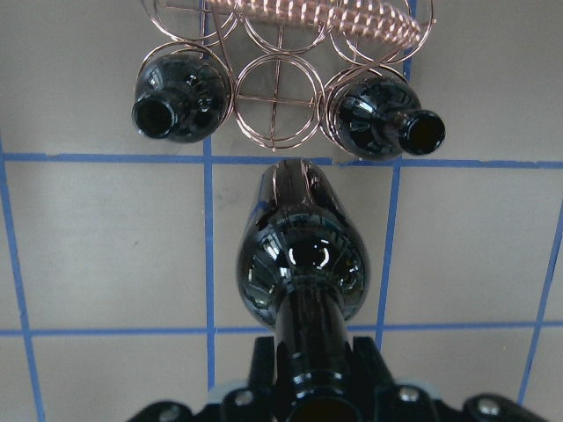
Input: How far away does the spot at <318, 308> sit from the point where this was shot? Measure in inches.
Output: 6.6 inches
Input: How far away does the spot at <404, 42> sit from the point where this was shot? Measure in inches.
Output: 18.6 inches
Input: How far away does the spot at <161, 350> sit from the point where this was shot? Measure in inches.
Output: 22.3 inches
